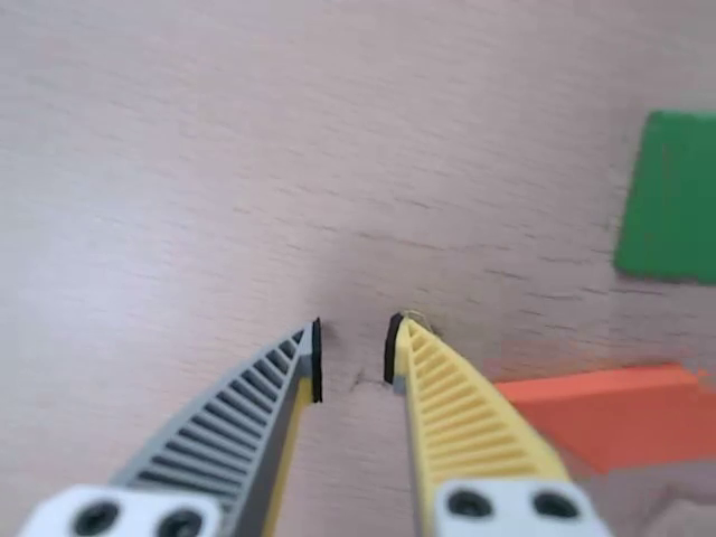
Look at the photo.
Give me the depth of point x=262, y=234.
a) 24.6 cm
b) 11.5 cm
b

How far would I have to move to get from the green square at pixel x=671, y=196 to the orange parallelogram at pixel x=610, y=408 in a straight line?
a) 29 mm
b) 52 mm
b

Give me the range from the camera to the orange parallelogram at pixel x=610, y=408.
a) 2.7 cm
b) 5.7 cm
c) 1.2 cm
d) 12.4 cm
d

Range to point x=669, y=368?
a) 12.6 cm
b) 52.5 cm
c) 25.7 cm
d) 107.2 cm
a

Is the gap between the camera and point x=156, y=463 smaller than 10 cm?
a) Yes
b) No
a

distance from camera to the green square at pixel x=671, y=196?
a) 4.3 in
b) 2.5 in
a

